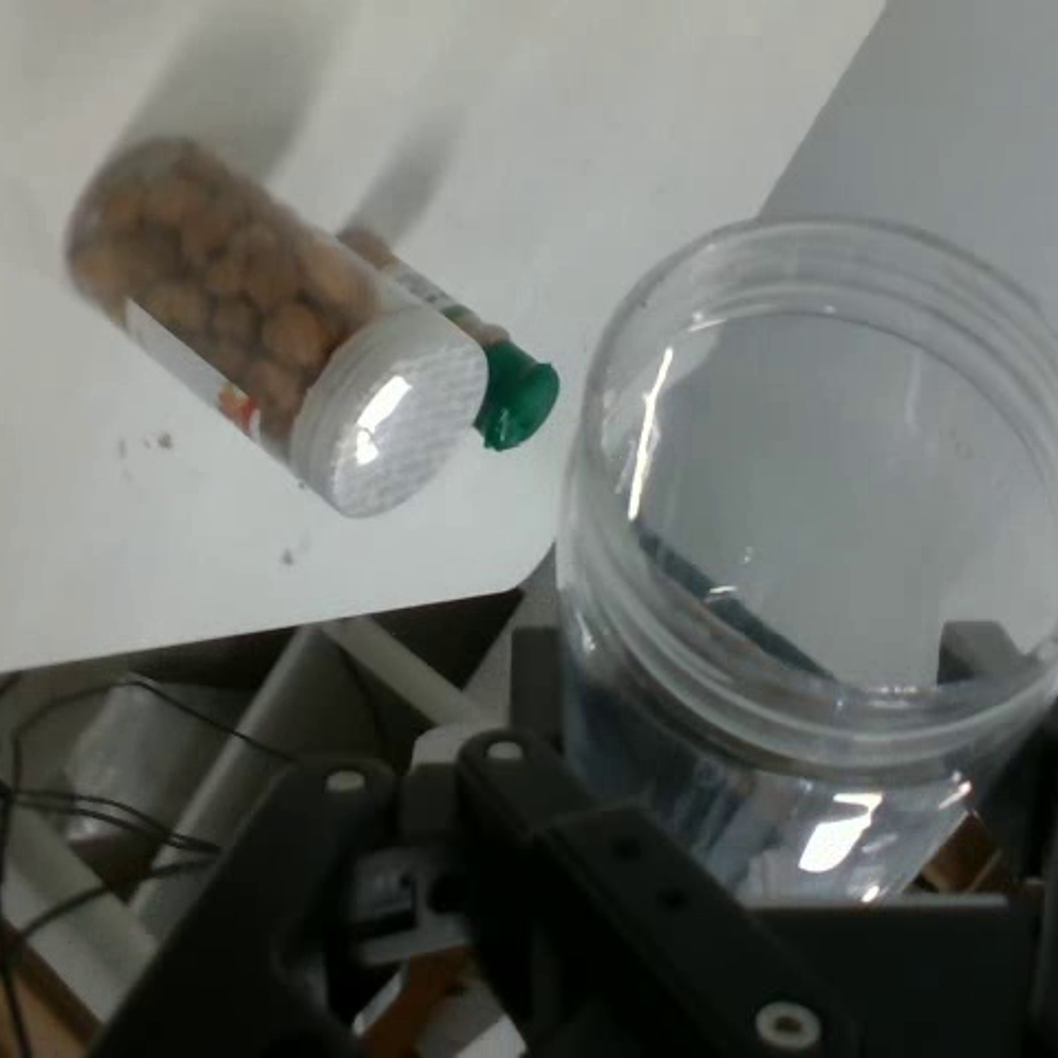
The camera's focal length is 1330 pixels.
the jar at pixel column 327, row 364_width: 6 cm
